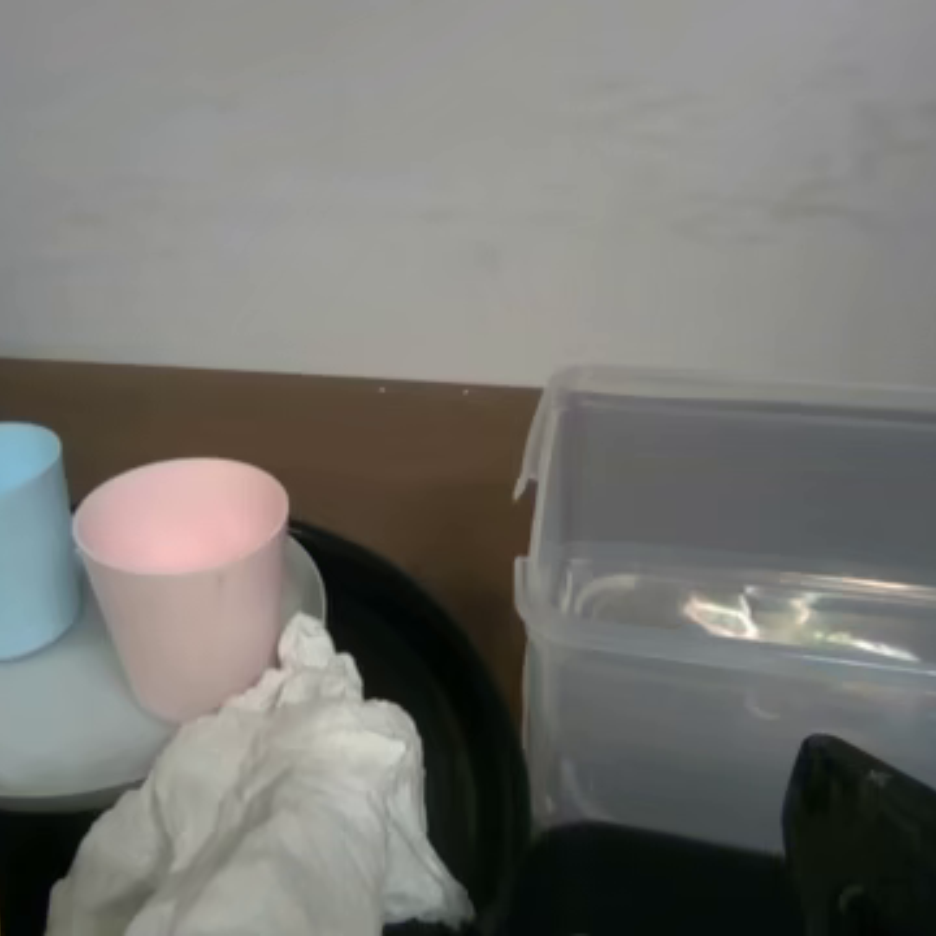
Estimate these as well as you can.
After a forward step of 400mm, would the gripper's fingertips sit beyond the plate at (53, 718)? (yes/no) yes
Which side of the plate at (53, 718) are the gripper jaws on in the image, right or left? right
